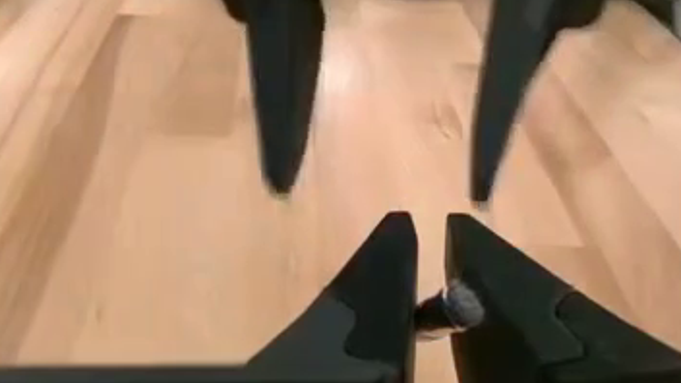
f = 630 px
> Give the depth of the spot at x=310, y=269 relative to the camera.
0.281 metres.
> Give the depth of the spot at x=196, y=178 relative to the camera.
0.320 metres.
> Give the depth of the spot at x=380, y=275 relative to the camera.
0.081 metres.
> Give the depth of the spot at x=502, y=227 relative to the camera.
0.314 metres.
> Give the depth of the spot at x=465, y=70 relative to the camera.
0.441 metres.
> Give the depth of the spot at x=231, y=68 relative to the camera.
0.410 metres.
